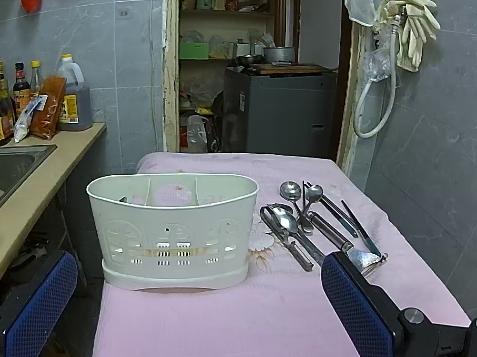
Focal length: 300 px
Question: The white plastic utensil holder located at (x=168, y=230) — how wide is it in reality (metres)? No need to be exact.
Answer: 0.17 m

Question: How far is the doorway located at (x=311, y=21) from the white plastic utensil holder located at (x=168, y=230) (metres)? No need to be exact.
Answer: 1.81 m

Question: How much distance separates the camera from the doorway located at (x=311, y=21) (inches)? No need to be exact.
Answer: 63 in

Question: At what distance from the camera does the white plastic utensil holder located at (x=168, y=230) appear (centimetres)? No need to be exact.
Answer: 29 cm

